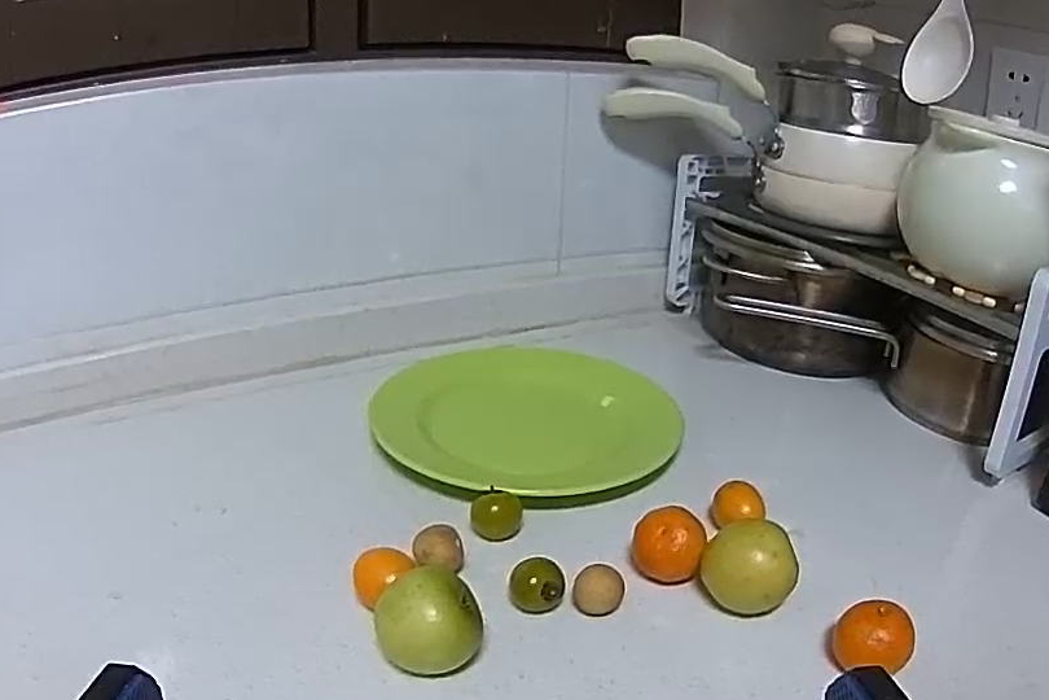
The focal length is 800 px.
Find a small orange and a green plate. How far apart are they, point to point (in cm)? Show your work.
Small orange: pixel (873, 631), depth ≈ 34.7 cm
Green plate: pixel (527, 421), depth ≈ 58.7 cm
Offset in the image plane ≈ 19.1 cm
Depth offset = 58.7 - 34.7 = 24.0 cm
Total distance = sqrt(offset in the image plane^2 + depth offset^2) = sqrt(19.1^2 + 24.0^2) = 30.7 cm
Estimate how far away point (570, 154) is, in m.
0.720
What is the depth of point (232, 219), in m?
0.606
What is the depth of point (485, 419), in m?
0.585
